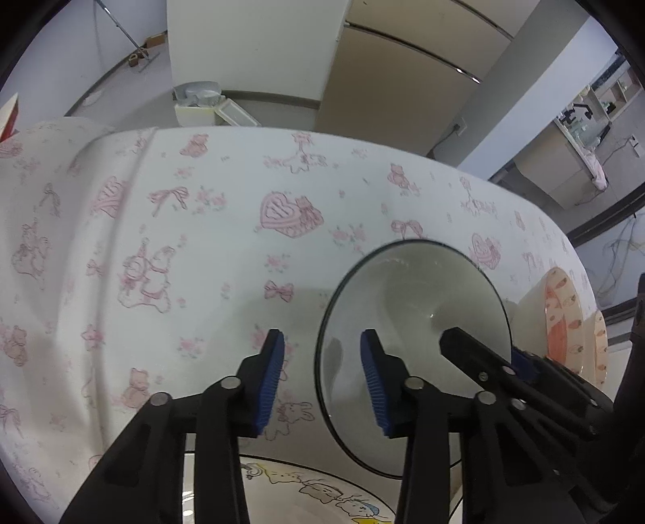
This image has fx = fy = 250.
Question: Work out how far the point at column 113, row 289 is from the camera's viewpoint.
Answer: Depth: 12cm.

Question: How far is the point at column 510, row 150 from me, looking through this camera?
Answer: The camera is 87cm from the point at column 510, row 150.

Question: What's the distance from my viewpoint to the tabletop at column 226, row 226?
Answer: Maybe 16cm.

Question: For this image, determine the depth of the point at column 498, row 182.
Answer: Maybe 155cm.

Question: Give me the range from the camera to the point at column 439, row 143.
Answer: 124cm from the camera.

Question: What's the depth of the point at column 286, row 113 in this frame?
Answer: The depth is 122cm.

